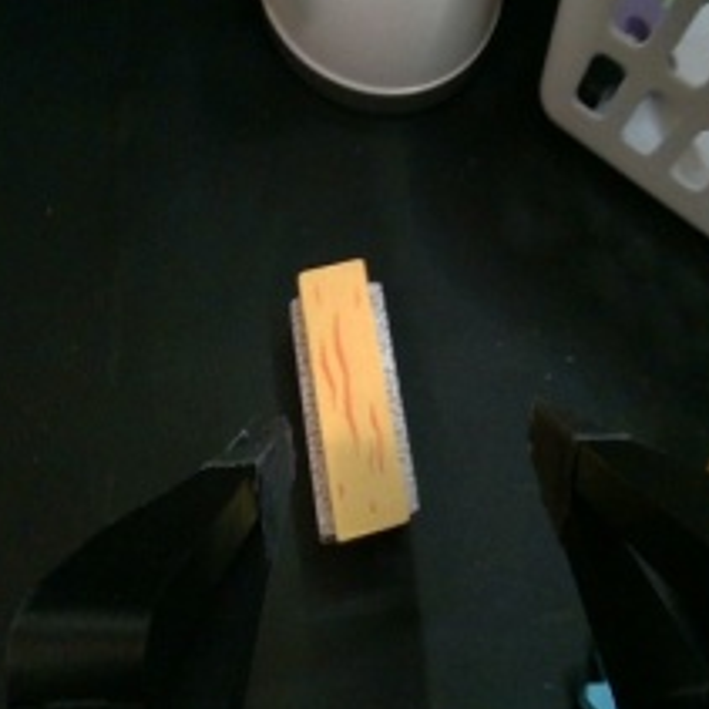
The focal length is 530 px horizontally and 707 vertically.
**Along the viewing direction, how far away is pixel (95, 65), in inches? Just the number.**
9.9

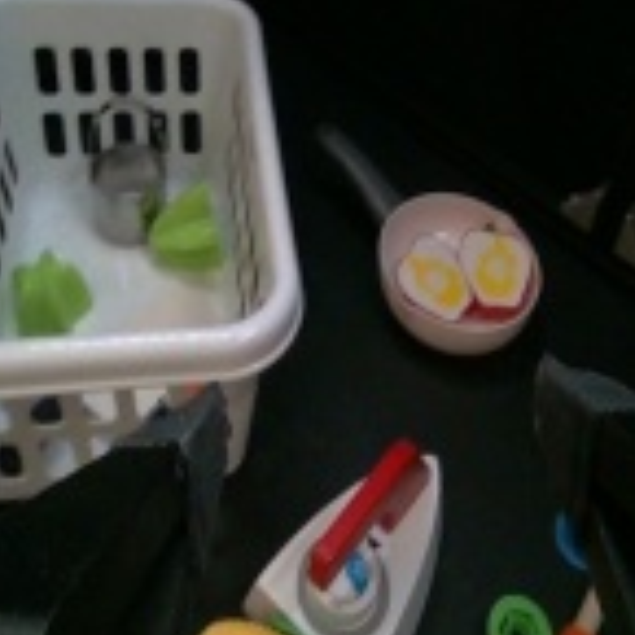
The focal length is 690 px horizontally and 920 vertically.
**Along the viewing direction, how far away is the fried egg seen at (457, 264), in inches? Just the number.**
19.9

